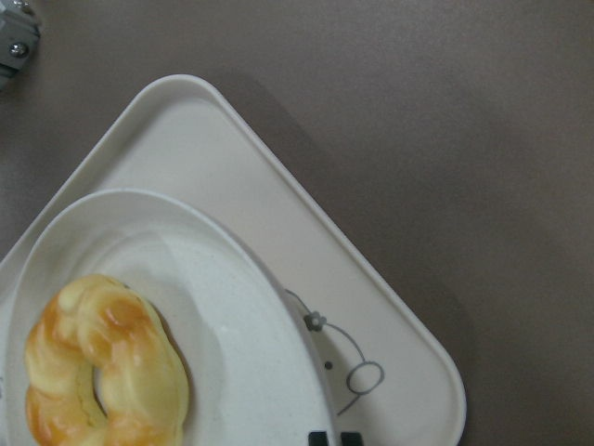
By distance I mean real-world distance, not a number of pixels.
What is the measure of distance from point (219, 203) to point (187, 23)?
0.326ft

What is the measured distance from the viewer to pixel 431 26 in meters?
0.187

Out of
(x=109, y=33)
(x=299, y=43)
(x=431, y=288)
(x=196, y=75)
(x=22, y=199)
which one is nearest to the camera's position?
(x=431, y=288)

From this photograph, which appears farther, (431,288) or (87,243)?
(87,243)

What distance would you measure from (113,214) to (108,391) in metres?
0.084

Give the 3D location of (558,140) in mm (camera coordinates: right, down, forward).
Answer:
(103, -32, 170)

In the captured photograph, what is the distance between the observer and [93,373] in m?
0.224

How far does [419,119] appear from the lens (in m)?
0.189

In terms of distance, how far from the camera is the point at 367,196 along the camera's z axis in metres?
0.197

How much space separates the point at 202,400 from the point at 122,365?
4.2 centimetres

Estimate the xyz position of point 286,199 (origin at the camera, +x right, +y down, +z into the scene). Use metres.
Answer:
(-0.006, -0.011, 0.209)

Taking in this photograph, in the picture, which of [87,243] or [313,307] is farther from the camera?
[87,243]

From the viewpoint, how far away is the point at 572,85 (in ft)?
0.552

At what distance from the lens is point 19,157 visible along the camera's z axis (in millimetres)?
274

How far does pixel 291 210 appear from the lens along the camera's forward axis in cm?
20.8

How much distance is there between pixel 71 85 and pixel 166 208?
0.123 m

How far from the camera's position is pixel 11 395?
0.796 ft

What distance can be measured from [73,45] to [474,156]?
0.781 feet

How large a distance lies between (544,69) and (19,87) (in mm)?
298

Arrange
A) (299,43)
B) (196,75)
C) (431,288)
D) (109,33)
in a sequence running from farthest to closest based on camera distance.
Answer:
(109,33) > (196,75) > (299,43) > (431,288)

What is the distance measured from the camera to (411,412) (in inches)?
7.42

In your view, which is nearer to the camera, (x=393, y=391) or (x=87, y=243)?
(x=393, y=391)

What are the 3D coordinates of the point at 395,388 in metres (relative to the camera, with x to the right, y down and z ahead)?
(0.043, 0.074, 0.191)
